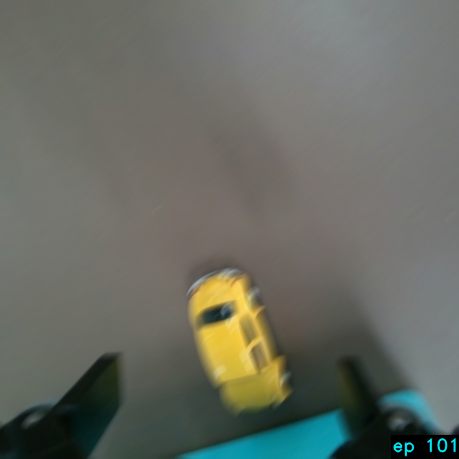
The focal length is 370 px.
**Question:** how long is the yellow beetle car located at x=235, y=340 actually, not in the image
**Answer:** Best guess, 0.104m.

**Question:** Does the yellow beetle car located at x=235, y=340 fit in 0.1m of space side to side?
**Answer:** Yes

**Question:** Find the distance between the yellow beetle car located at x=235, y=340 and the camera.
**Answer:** 0.249m or so.

